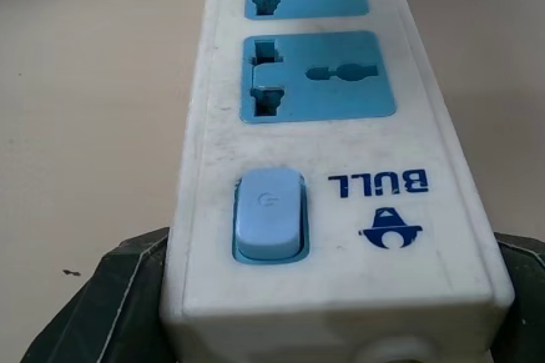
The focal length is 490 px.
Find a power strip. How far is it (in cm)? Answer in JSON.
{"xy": [334, 256], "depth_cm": 7.6}
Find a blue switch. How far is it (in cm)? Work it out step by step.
Location: (267, 225)
Edges: (236, 214), (302, 214)
Apparent size = 302 − 236 = 66 px
Real size ≈ 1.0 cm
Depth = focal length × real size / apparent size = 490 × 1.0 / 66 = 7.4 cm
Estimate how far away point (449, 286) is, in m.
0.072
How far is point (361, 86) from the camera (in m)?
0.102
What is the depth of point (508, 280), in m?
0.074
